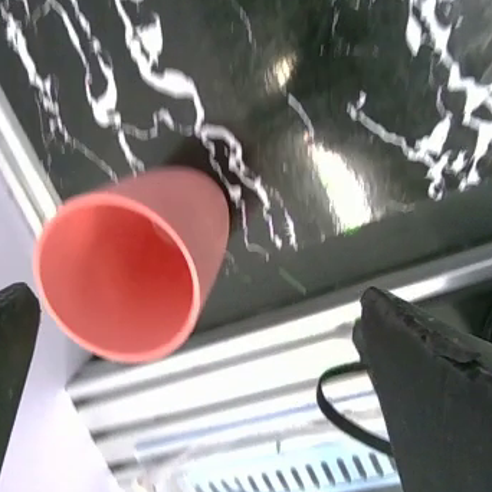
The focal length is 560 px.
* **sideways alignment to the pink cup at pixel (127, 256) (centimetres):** left by 4.3
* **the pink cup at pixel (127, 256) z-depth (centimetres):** 30.8
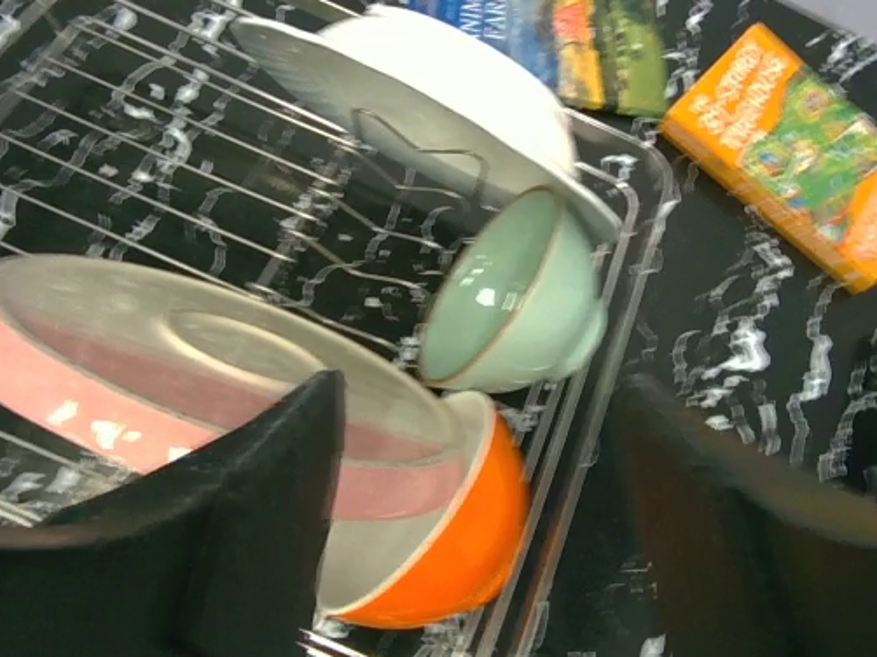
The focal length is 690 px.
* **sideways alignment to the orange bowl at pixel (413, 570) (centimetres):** left by 2.5
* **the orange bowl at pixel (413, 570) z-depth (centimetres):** 25.5
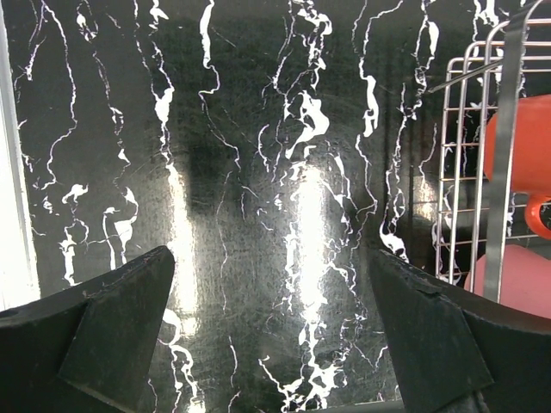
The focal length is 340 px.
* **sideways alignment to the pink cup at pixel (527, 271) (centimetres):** right by 20.2
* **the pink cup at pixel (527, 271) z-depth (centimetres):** 26.6
